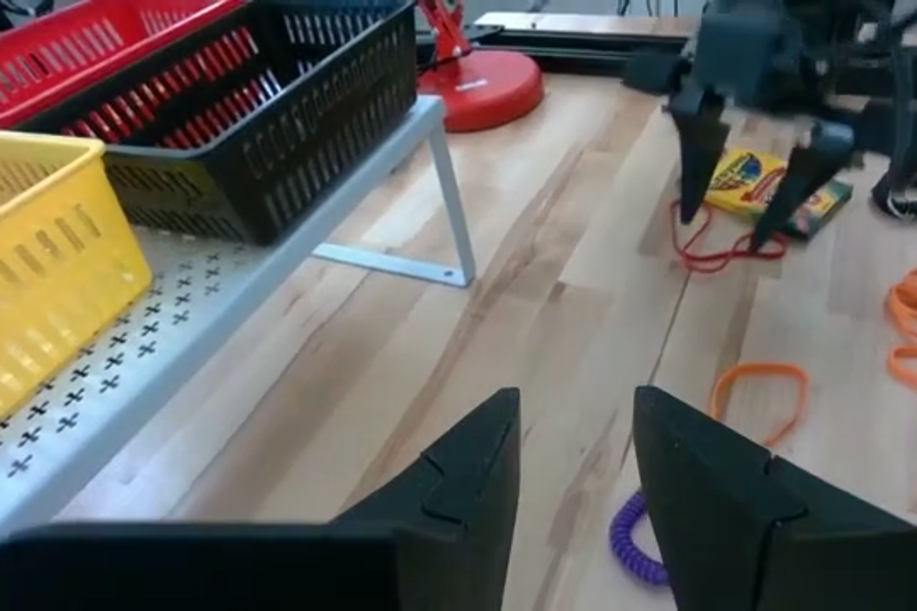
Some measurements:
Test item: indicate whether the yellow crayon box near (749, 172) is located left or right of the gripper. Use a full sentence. To bring the tool in line with the yellow crayon box, nudge it right.
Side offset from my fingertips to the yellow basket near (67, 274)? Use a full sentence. Measured left/right from the fingertips, the yellow basket sits 17.0 centimeters left.
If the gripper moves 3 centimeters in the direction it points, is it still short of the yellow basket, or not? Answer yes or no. Yes.
